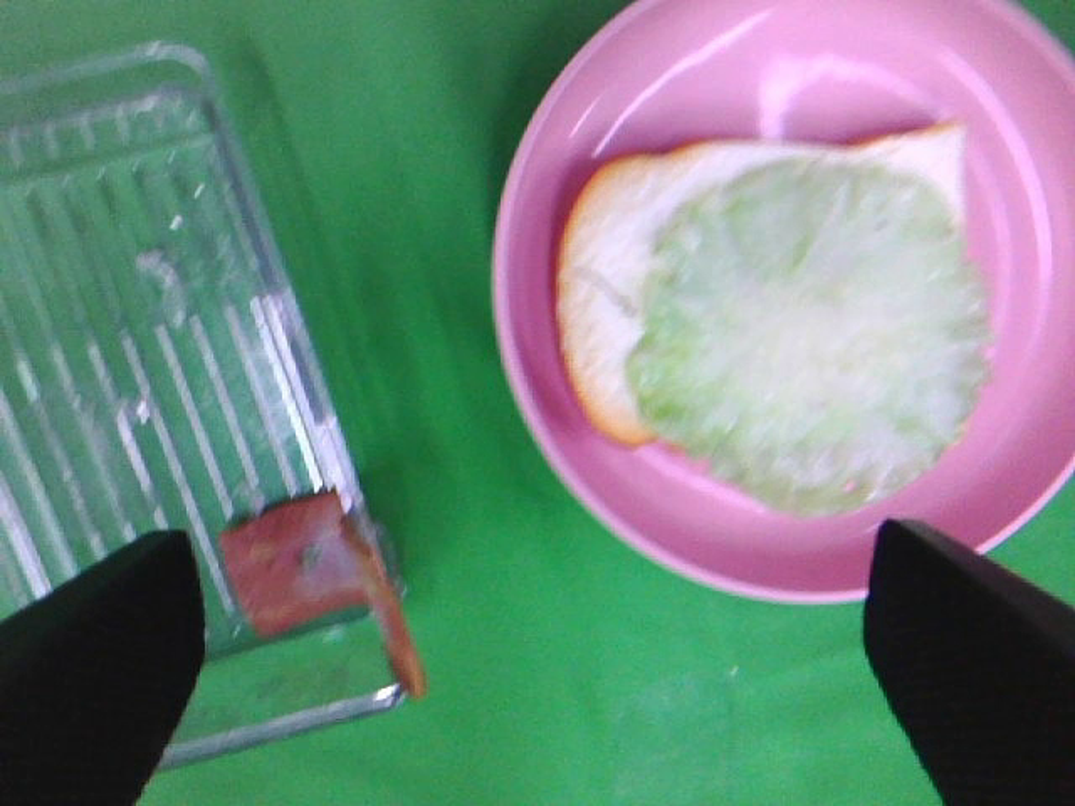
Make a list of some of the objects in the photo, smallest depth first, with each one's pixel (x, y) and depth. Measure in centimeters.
bread slice: [605, 261], 24.8 cm
pink bowl: [660, 73], 25.4 cm
green lettuce slice: [817, 333], 25.6 cm
clear plastic tray: [158, 366], 26.4 cm
reddish brown piece: [291, 565], 27.5 cm

